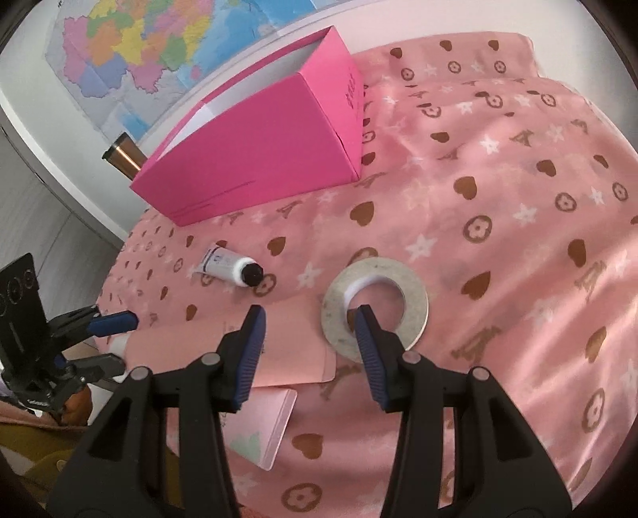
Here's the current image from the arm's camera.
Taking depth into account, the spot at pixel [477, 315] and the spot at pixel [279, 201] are 20.2 cm apart.
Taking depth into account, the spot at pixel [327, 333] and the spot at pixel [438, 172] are 13.5 cm apart.
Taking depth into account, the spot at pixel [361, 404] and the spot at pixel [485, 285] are 8.8 cm apart.
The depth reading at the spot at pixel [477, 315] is 9.7 cm.
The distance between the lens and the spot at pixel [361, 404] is 10.3 cm.
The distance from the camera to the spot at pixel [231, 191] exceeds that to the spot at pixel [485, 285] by 14.3 cm.
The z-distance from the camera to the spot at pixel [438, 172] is 15.4 cm.
